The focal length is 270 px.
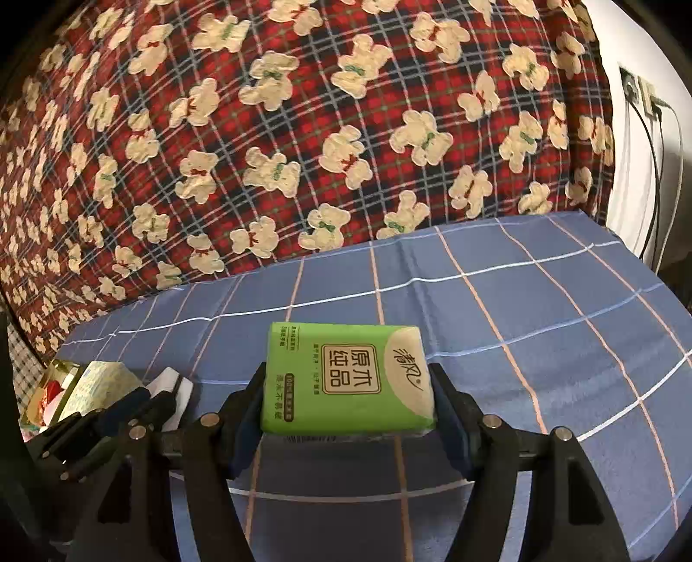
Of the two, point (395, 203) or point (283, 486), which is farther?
point (395, 203)

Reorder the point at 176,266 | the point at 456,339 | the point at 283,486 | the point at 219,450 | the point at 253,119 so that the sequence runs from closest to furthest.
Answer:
the point at 219,450 → the point at 283,486 → the point at 456,339 → the point at 253,119 → the point at 176,266

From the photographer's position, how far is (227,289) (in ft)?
1.10

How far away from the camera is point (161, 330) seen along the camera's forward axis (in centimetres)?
29.5

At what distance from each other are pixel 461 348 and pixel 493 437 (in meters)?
0.12

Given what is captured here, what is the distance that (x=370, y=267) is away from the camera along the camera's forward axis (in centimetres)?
29.4

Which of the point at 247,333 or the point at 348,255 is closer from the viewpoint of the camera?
the point at 247,333

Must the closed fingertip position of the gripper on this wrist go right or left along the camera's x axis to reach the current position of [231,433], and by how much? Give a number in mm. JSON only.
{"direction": "left", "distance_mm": 38}

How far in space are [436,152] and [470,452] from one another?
31.5 cm

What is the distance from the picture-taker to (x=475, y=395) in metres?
0.15

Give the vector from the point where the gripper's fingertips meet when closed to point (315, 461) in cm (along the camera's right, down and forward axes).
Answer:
(-2.1, 6.2, 0.8)

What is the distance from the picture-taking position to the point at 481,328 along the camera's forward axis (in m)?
0.19

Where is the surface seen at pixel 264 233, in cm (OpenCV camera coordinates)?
(-11.5, -8.8, 34.2)

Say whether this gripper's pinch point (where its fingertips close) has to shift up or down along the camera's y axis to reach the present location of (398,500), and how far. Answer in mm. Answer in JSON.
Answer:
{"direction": "down", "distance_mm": 70}

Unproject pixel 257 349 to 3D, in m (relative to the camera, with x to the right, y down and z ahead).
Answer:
(-0.084, 0.048, 0.230)

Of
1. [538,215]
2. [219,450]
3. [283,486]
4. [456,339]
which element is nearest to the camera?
[219,450]

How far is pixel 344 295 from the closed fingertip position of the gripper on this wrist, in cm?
14.2

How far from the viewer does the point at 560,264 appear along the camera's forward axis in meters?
0.22

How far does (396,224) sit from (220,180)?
238 mm

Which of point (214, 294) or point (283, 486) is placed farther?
point (214, 294)

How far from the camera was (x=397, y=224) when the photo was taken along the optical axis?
1.118 feet

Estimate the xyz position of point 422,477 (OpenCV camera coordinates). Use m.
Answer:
(0.039, 0.097, 0.116)

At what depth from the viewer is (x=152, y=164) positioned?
0.803 ft

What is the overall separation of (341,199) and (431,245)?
0.412 feet

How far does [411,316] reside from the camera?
8.61 inches

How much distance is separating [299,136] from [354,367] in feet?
0.91

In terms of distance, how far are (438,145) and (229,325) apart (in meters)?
0.32
